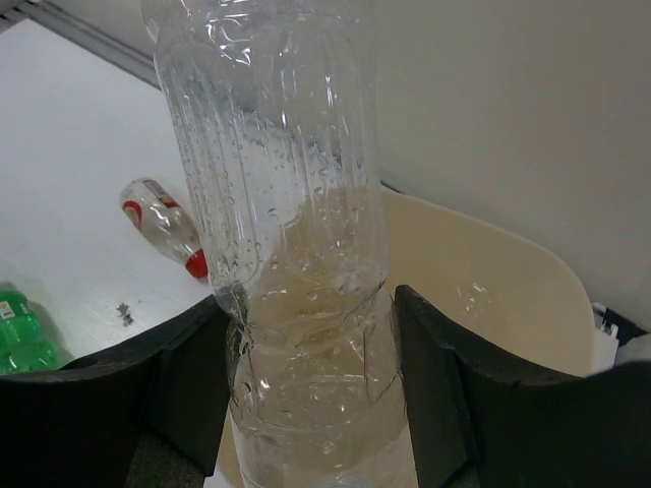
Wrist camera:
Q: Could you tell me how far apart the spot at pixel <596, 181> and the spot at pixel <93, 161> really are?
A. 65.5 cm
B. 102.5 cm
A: A
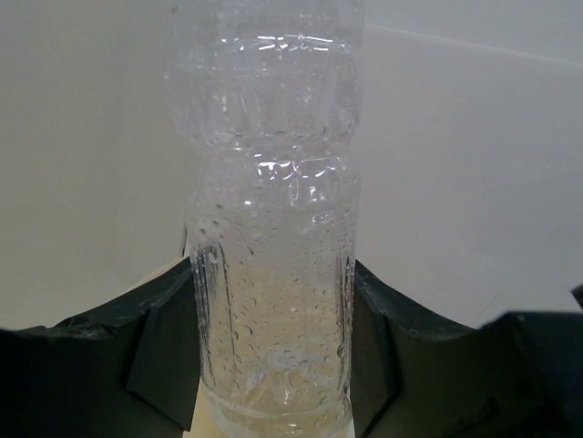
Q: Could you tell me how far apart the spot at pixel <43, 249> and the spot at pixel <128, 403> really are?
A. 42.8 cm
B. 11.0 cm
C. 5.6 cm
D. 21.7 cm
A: A
